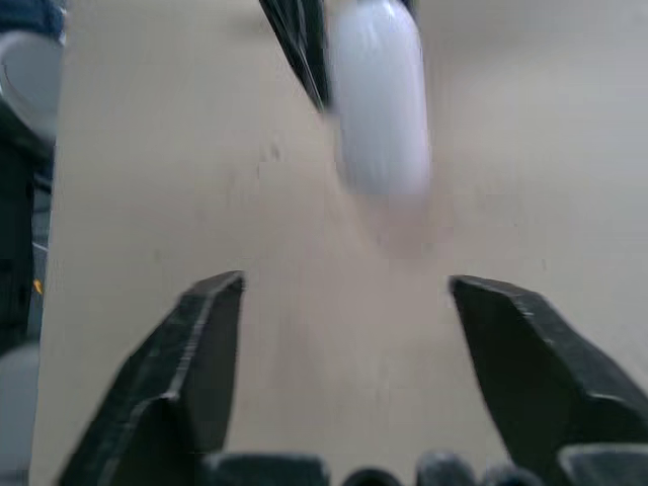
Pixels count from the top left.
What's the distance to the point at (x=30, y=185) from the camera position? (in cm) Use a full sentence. Seen from the camera, the point at (x=30, y=185) lies at a depth of 29.4 cm.
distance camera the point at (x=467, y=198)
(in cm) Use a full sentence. From where the picture was taken, the point at (x=467, y=198) is about 15.0 cm away.
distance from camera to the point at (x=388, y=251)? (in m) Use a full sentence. The estimated depth of the point at (x=388, y=251) from the camera is 0.148 m.
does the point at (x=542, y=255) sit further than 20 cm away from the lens Nope.
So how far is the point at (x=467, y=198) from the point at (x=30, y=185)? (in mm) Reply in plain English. Straight-line distance, the point at (x=467, y=198) to the point at (x=30, y=185): 312 mm.
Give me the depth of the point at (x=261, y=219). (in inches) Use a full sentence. From where the picture was taken, the point at (x=261, y=219) is about 6.0 in away.
